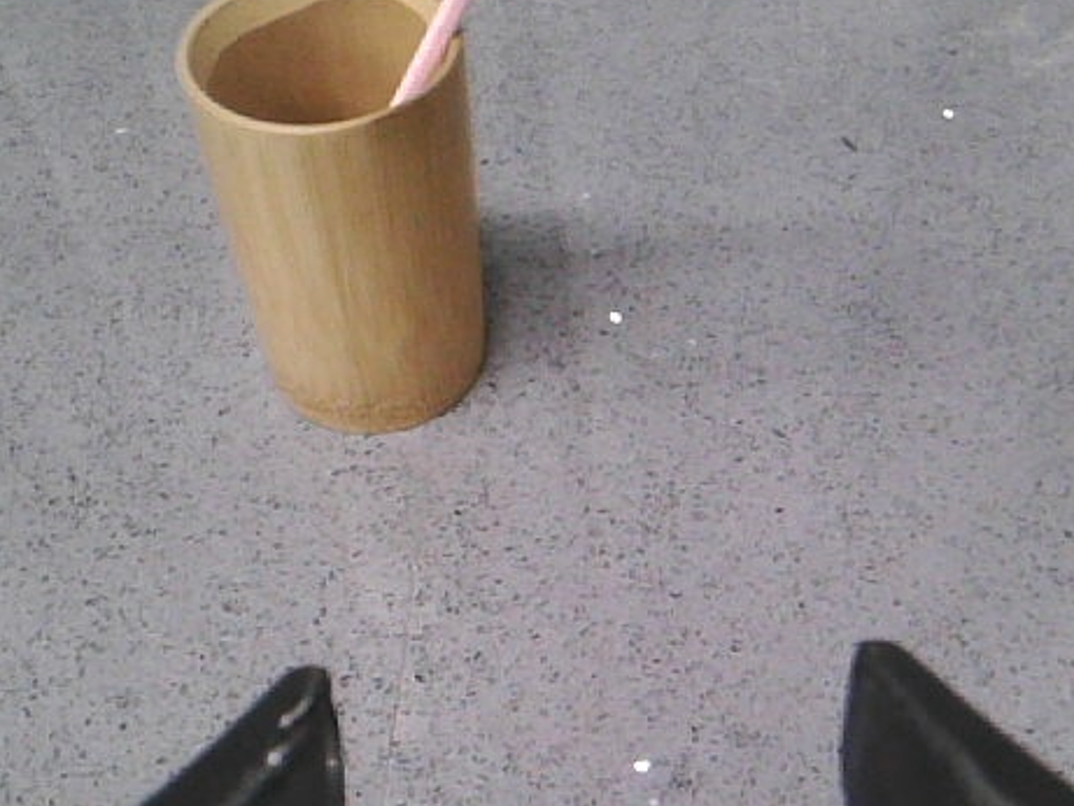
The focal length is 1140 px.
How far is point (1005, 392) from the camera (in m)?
0.424
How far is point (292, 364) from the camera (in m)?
0.381
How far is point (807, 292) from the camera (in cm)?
45.5
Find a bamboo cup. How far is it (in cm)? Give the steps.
Position in the image: (345, 192)
Edges: (229, 234), (470, 162)
Size in the image = √((470 - 229)² + (234 - 162)²) = 252 px
Real size ≈ 7.4 cm
Distance from the camera = focal length · real size / size in the image = 1140 · 7.4 / 252 = 33.5 cm
